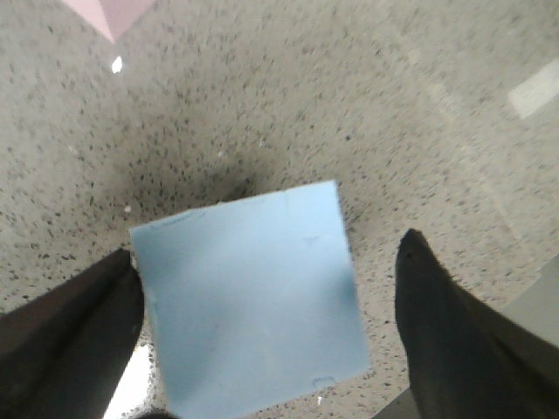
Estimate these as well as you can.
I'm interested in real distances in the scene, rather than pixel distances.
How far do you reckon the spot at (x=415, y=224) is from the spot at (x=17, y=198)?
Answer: 8.7 inches.
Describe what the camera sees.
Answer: A pale blue, roughly square object lies on a speckled grey-brown surface, with dark, blurry gripper fingers on either side of it. Part of a pink object shows at the top left, and a small whitish patch is near the right edge.
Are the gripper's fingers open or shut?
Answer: They are open.
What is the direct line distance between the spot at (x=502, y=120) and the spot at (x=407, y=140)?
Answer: 2.7 inches.
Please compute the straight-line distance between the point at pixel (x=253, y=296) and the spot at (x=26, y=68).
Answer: 7.4 inches.
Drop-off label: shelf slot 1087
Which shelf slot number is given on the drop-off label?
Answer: The drop-off label gives shelf slot 1087.
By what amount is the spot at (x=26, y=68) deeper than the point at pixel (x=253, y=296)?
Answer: 4.1 inches.
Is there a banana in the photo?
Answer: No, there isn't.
